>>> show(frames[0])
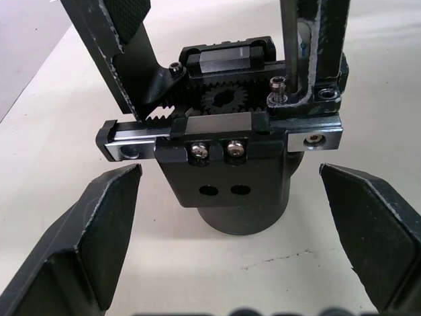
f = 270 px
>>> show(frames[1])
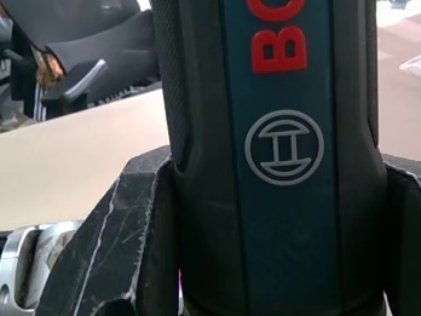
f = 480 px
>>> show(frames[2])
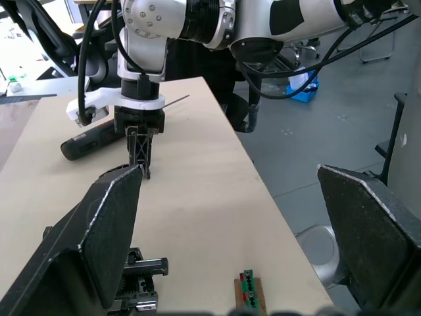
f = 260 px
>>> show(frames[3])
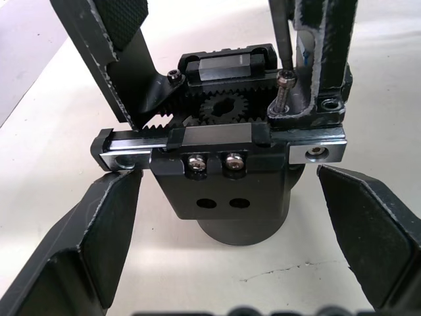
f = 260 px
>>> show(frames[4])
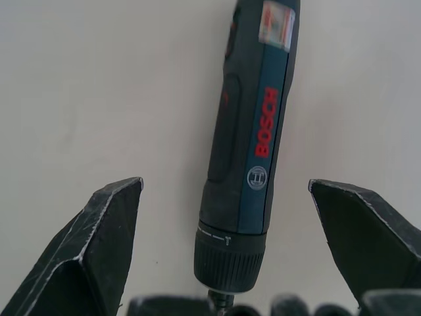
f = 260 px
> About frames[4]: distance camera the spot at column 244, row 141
11.6 cm
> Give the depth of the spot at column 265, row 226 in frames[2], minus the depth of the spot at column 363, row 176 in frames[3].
22.6 cm
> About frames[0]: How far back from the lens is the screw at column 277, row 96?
7.5 cm
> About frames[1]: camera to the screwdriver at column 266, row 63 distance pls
6.5 cm
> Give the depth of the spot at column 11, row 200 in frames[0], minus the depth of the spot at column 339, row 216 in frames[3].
7.1 cm
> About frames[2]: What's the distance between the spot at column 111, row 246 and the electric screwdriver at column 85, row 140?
38.6 cm
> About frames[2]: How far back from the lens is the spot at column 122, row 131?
33.9 cm
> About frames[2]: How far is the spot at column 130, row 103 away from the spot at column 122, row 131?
4.0 cm
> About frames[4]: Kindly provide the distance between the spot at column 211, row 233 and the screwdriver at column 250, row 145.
4.4 cm
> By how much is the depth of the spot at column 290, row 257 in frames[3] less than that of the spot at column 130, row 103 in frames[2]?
21.9 cm
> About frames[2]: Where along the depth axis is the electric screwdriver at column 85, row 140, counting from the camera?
41.1 cm
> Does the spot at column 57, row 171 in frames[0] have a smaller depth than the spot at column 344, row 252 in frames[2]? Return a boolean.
false
